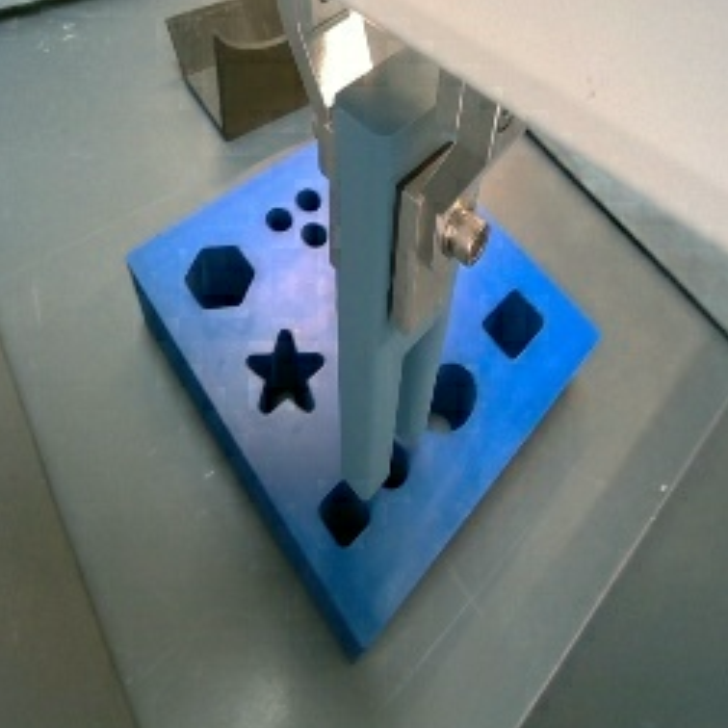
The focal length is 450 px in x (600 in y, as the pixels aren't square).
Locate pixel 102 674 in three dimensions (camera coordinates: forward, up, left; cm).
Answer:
(22.4, -11.8, 13.3)

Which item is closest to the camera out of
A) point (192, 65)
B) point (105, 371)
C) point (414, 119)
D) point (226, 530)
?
point (414, 119)

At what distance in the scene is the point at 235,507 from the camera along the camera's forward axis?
280mm

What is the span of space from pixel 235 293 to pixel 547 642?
27.0cm

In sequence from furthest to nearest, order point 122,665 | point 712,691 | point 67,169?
point 67,169 > point 122,665 > point 712,691

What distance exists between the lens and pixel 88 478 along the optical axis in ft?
0.897

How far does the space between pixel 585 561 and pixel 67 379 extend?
14.05 inches

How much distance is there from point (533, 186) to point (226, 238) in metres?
0.314

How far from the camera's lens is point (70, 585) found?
0.238 meters

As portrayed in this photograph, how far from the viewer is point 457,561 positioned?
287 mm

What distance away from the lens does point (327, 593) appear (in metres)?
0.224

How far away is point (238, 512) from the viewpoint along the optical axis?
27.9 cm

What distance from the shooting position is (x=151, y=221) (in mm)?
366

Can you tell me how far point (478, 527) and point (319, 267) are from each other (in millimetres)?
167

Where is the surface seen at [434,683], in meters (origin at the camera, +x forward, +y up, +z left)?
(0.255, -0.136, -0.040)

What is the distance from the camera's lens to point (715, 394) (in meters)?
0.378

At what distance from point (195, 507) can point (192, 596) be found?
40 millimetres

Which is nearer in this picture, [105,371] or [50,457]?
[50,457]

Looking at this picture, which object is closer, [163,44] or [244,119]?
[244,119]

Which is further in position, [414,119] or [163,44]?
[163,44]

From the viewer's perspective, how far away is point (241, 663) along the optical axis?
24.5 cm

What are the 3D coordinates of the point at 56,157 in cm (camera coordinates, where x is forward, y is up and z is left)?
(38.0, 13.3, 26.4)

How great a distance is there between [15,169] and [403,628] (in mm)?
407
